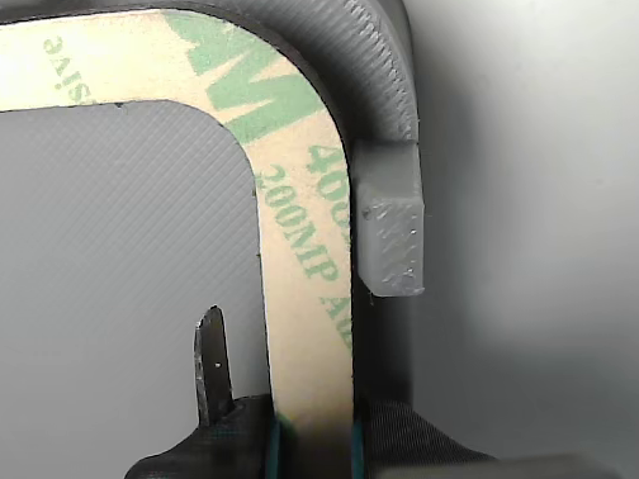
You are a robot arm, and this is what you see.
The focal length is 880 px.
When you look at this picture and think about how far things are from the camera, which would you say is nearer, the spot at pixel (611, 34) or the spot at pixel (463, 280)?
Answer: I'd say the spot at pixel (611, 34).
Is the spot at pixel (454, 246) less than 0.09 m out from the lens? Return a boolean.
Answer: False
Of the two, the spot at pixel (549, 316) and the spot at pixel (588, 32), which one is farther back?
Answer: the spot at pixel (549, 316)
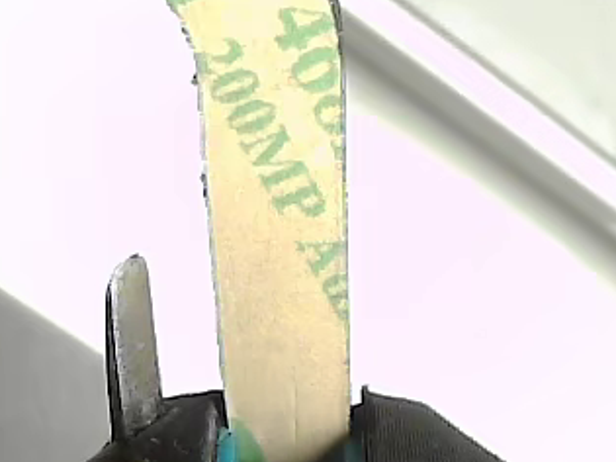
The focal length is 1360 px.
When you look at this picture and think about how far things are from the camera, which would you say is nearer, the spot at pixel (515, 304) or the spot at pixel (538, 134)?
Answer: I'd say the spot at pixel (538, 134).
Is the spot at pixel (403, 343) less than 0.4 m out from the lens? Return a boolean.
Answer: True
Of the two, the spot at pixel (484, 243) and the spot at pixel (556, 157), which one is farther back?
Answer: the spot at pixel (484, 243)
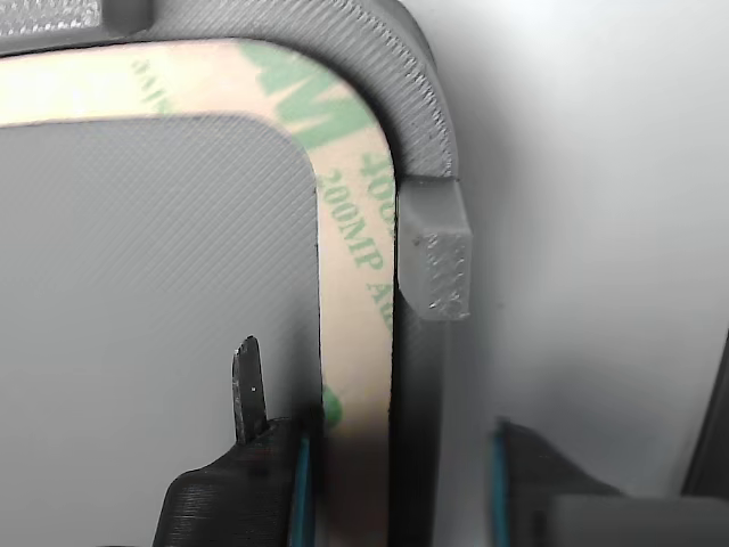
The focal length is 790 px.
When you look at this picture and think about how far things are from the camera, which would you say is nearer, the spot at pixel (506, 113) or the spot at pixel (650, 474)?
Answer: I'd say the spot at pixel (506, 113).
Is the spot at pixel (441, 280) less than 0.062 m out from the lens? Return a boolean.
Answer: False
Of the two, the spot at pixel (436, 161) and the spot at pixel (475, 411), which one is farther back?
Answer: the spot at pixel (475, 411)
